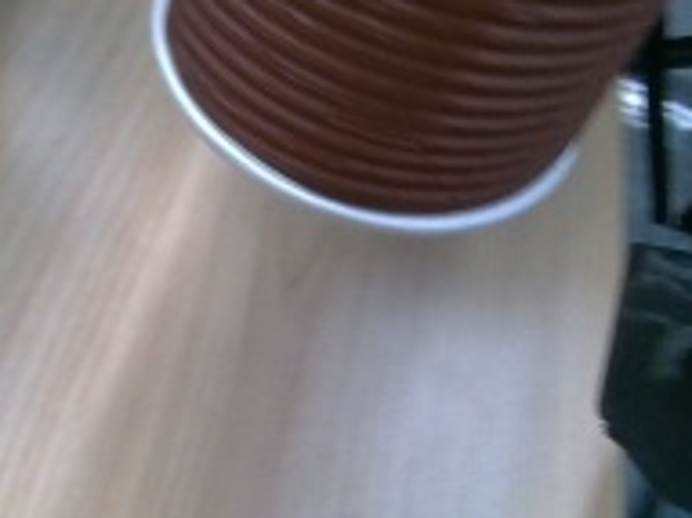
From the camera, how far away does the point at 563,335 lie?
0.985 ft

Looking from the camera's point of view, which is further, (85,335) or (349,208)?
(85,335)

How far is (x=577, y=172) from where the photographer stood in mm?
344

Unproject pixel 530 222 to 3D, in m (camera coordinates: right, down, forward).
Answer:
(0.068, -0.014, 0.319)

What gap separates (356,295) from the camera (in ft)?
0.877

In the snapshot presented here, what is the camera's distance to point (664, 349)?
87 millimetres

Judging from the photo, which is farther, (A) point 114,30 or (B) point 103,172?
(A) point 114,30

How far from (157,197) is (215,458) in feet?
0.281

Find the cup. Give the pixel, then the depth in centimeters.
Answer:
(403, 38), 11.3 centimeters

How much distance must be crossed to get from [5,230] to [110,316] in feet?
0.135

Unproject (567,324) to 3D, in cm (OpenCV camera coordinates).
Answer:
(7.7, 2.4, 30.3)

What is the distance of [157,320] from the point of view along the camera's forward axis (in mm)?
231

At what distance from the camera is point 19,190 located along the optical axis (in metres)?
0.228

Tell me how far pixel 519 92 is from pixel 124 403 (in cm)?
14.3

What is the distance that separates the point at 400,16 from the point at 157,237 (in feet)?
0.493

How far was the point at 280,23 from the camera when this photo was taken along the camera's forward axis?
0.385ft

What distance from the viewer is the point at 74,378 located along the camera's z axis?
21.1cm

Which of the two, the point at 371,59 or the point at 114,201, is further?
the point at 114,201
